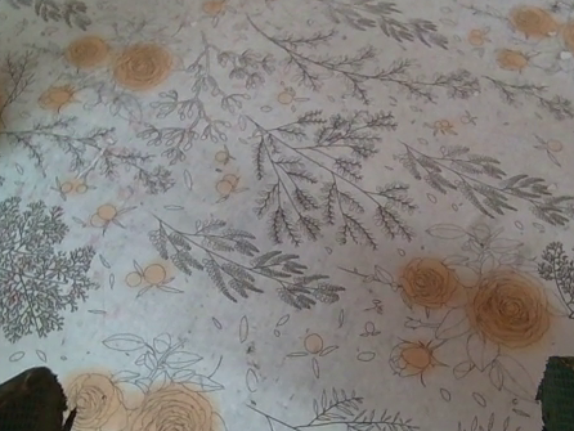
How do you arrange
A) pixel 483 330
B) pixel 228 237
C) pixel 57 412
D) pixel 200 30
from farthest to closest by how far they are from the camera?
pixel 200 30 > pixel 228 237 > pixel 483 330 > pixel 57 412

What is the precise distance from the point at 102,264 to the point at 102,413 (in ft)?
0.243

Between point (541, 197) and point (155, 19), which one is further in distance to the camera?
point (155, 19)

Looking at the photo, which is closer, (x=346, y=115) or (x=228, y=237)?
(x=228, y=237)

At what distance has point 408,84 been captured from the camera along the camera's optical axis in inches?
12.11

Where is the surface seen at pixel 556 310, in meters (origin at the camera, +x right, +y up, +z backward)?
(0.133, -0.047, -0.243)

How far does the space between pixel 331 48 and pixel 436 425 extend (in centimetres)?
22.8

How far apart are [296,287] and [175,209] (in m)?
0.080

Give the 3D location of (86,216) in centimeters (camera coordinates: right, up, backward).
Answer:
(-10.9, -0.1, -27.5)

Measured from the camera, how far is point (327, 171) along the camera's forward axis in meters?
0.282

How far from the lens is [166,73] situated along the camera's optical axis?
0.318 m

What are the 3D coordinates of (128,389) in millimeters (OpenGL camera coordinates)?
(-74, -81, -234)

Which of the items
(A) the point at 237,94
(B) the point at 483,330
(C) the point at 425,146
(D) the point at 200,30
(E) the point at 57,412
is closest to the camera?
(E) the point at 57,412

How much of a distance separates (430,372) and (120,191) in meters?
0.189

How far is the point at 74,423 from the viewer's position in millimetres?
228

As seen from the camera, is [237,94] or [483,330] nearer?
[483,330]

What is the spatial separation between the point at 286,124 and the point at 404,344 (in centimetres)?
14.2

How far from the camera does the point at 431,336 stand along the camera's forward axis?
0.787ft

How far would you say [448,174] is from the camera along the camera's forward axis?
0.915 feet

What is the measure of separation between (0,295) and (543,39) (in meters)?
0.355

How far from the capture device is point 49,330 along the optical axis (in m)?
0.248

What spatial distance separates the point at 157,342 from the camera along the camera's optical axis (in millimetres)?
243

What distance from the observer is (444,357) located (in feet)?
0.772
